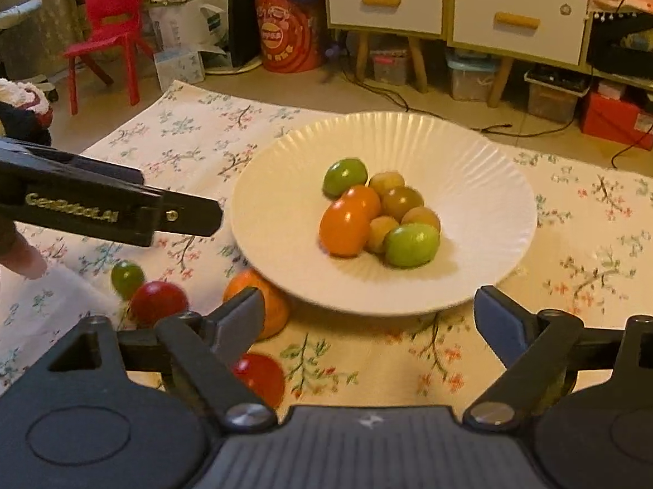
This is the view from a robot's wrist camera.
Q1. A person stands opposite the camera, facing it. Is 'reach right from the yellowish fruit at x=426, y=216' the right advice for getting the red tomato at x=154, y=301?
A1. Yes

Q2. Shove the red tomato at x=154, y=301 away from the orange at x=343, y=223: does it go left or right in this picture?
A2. Left

